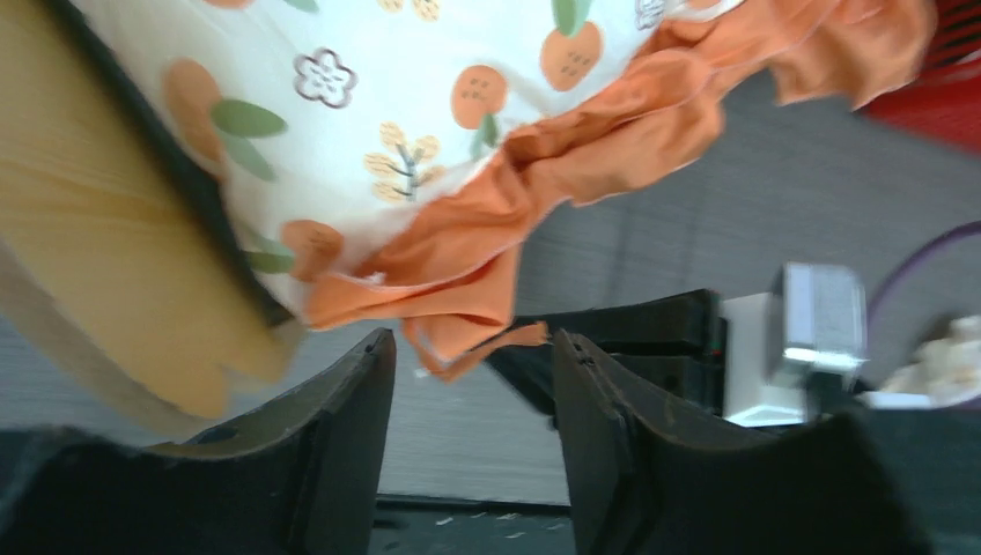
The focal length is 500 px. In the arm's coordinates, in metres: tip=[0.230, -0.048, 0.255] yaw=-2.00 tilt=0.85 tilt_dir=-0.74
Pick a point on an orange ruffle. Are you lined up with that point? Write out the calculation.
Orange ruffle: at (839, 46)
Where the gripper would land, going straight down: (414, 301)
Gap right in the image ≈ 0.293 m
Gap up in the image ≈ 0.163 m
Image right, in the arm's axes = (cos(yaw), sin(yaw)) = (cos(-2.00), sin(-2.00)) = (-0.416, -0.909)
Image up, in the arm's axes = (-sin(yaw), cos(yaw)) = (0.909, -0.416)
Move = gap right × image right + gap up × image up = 0.293 × (-0.416, -0.909) + 0.163 × (0.909, -0.416) = (0.026, -0.334) m
Target = tip + move = (0.230, -0.048) + (0.026, -0.334) = (0.256, -0.382) m
Length of the move = √(0.026² + (-0.334)²) = 0.335 m
Lined up (within 0.02 m)? 0.335 ≥ 0.02, so no
